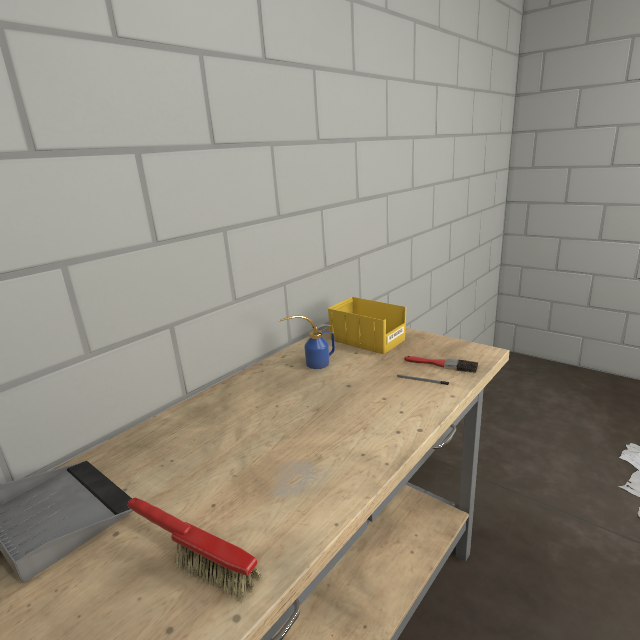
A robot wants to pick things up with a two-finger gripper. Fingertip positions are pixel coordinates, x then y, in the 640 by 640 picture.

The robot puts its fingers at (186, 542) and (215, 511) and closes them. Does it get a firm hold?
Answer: No

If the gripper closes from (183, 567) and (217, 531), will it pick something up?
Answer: Yes

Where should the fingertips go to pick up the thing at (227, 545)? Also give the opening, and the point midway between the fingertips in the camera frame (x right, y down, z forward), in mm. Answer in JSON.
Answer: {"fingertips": [[174, 559], [205, 526]], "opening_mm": 76, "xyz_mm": [-221, 380, 759]}

